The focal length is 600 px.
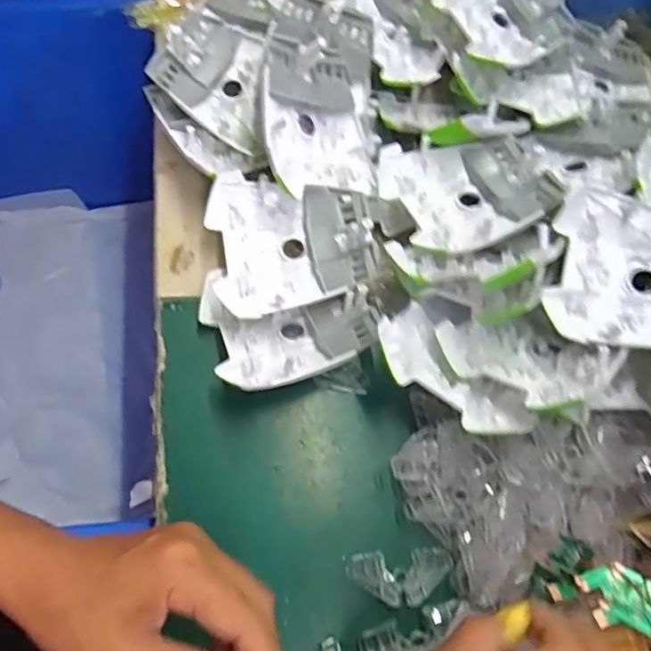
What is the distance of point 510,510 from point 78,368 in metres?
0.59

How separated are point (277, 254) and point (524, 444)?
0.20 metres

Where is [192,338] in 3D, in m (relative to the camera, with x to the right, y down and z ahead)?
(-0.090, 0.008, 0.406)

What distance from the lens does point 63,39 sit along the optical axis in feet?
1.85

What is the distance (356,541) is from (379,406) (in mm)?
87

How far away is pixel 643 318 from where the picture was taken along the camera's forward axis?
364 mm

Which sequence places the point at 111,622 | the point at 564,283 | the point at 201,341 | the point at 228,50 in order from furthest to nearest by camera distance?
the point at 228,50
the point at 201,341
the point at 564,283
the point at 111,622

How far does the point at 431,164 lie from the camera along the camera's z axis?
42.5 centimetres

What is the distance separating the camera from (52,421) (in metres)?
0.75

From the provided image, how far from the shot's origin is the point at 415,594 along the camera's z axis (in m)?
0.37

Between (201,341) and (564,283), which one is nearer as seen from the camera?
(564,283)

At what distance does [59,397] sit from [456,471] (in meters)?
0.57

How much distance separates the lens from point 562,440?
14.51 inches

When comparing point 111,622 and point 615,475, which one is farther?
point 615,475

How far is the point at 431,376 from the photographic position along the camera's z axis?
367mm

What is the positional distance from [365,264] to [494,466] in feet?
0.50

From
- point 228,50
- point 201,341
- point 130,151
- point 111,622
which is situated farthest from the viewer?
point 130,151

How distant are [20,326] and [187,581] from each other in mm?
613

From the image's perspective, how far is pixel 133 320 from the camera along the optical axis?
0.78 meters

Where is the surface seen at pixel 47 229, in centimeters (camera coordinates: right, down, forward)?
(-38.3, -13.2, 81.3)

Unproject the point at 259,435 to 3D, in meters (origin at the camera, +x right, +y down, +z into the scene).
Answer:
(-0.044, 0.072, 0.399)

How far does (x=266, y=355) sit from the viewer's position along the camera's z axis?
389 mm

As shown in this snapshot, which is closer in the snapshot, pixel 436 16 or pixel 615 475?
pixel 615 475
